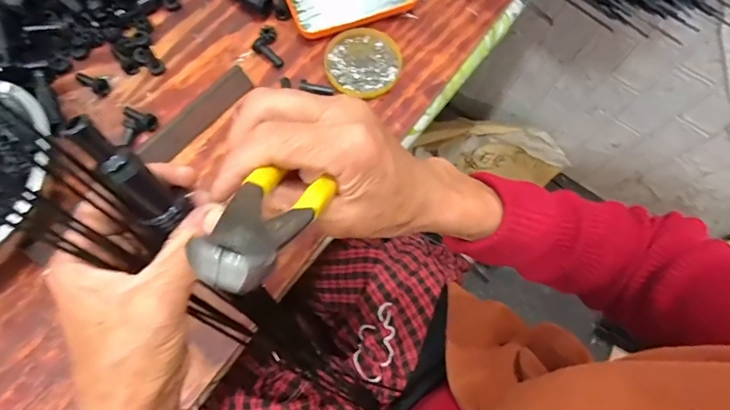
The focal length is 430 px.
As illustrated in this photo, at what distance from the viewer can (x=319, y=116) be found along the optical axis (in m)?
0.221

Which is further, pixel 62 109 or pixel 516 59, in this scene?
pixel 516 59

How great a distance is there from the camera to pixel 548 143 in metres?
1.166

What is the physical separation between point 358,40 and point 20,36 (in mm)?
354

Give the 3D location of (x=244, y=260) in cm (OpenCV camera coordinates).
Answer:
(-4.1, 1.9, 14.5)

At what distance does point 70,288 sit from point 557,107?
1121 mm

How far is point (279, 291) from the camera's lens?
0.398 meters

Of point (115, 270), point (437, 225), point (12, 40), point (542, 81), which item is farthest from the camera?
point (542, 81)

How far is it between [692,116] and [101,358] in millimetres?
1052

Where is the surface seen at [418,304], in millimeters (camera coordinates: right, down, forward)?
(69, 126, 541)

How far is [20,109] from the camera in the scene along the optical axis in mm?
391

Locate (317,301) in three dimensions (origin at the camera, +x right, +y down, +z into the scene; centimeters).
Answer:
(-7.4, 14.9, 66.0)

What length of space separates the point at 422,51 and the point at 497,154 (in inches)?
30.11

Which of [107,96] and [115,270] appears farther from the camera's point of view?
[107,96]

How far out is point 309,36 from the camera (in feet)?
1.570

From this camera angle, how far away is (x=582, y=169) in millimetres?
1183

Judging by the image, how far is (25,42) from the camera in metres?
0.445

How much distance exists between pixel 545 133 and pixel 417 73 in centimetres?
81.1

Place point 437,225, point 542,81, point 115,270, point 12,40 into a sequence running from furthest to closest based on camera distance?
point 542,81 > point 12,40 > point 437,225 > point 115,270

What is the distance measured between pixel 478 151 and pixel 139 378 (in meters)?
1.105

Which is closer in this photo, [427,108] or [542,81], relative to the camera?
[427,108]

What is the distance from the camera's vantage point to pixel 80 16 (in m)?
0.465

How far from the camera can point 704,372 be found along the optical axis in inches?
7.05
